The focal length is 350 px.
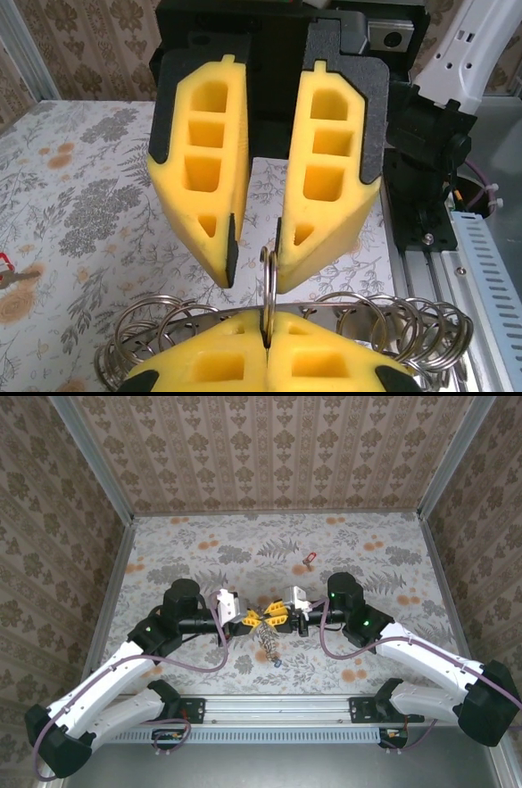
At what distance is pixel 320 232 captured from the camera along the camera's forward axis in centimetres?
9.1

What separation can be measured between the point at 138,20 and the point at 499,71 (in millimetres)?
707

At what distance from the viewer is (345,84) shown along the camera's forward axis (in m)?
0.105

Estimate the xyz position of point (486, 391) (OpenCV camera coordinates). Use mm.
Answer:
(203, 176, 307)

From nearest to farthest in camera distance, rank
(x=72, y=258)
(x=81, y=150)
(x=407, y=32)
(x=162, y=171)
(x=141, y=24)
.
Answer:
(x=162, y=171) < (x=407, y=32) < (x=72, y=258) < (x=81, y=150) < (x=141, y=24)

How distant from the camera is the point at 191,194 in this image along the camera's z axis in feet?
0.312

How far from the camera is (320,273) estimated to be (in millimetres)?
406

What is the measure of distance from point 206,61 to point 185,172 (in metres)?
0.037

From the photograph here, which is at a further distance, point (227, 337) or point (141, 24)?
point (141, 24)

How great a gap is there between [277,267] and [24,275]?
0.459 m

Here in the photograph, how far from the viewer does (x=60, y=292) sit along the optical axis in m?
0.406

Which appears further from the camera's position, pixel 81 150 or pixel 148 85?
pixel 148 85

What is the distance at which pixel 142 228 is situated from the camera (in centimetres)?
47.5

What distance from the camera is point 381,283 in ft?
1.286

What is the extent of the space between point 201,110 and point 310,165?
4.0 cm

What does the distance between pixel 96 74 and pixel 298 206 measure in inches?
32.87

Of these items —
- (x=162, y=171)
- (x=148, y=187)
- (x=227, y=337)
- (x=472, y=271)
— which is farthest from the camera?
(x=148, y=187)

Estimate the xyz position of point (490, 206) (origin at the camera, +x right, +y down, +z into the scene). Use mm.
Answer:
(310, 15, 466)

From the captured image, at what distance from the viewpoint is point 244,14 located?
115 millimetres

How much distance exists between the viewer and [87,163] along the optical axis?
0.591m

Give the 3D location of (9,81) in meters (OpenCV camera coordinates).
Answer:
(-0.538, -0.244, 0.739)

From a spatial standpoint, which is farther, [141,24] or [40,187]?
[141,24]

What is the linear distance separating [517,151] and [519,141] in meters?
0.031
